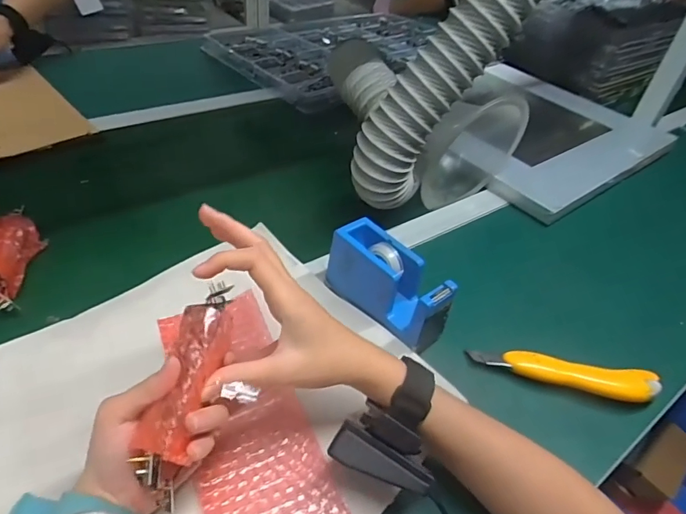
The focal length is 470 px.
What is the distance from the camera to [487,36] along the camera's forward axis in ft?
1.434

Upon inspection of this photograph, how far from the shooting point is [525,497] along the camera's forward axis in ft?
1.042

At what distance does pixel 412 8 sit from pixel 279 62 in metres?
0.569

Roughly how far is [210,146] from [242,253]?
1.484ft

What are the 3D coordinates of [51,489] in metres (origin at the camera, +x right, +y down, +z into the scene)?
(-0.213, 0.170, 0.340)

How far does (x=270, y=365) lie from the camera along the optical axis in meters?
0.310

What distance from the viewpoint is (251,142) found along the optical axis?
0.722m

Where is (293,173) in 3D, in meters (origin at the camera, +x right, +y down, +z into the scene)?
(-0.070, -0.118, 0.661)

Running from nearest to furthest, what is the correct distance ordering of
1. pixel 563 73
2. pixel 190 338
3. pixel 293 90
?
pixel 190 338
pixel 293 90
pixel 563 73

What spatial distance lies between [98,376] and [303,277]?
8.61 inches

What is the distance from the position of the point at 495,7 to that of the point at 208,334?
380 mm

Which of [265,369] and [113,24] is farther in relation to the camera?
[113,24]

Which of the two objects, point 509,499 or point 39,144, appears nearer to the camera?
point 509,499

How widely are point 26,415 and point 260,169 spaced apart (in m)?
0.415

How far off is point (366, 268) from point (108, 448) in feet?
0.846

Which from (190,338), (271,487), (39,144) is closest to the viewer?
(190,338)

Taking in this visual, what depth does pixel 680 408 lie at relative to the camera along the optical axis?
110.9cm

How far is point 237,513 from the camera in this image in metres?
0.330

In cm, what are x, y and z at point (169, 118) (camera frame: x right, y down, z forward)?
(-27.6, -22.0, 74.1)

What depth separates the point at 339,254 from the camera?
0.474m

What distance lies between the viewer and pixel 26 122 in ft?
2.290

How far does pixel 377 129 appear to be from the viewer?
0.491 meters

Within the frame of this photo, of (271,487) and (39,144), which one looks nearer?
(271,487)
